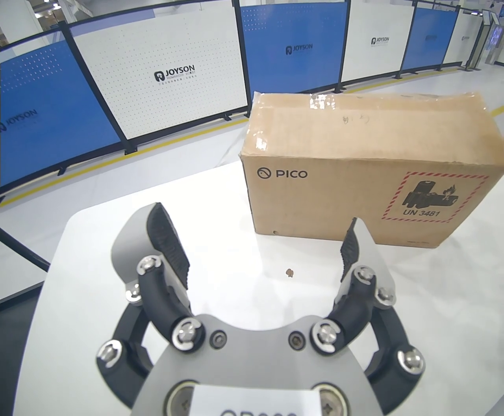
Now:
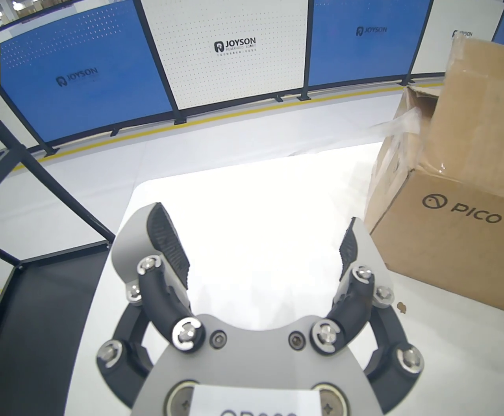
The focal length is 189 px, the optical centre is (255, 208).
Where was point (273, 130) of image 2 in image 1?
[223, 148]
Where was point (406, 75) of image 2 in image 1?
[337, 83]
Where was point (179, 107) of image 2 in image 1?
[128, 137]
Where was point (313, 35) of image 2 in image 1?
[247, 58]
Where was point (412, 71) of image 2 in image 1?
[342, 80]
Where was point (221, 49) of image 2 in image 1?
[162, 78]
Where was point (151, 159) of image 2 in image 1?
[103, 192]
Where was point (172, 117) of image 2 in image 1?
[122, 147]
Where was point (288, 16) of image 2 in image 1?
[220, 43]
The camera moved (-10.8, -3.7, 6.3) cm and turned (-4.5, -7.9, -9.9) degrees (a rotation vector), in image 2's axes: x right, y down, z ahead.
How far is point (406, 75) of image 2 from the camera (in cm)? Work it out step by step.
In image 1: (337, 83)
Lens distortion: too large to triangulate
Depth by eye ~ 238.0 cm
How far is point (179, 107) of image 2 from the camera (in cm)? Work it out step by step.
In image 1: (128, 137)
Lens distortion: too large to triangulate
Depth by eye ~ 202.4 cm
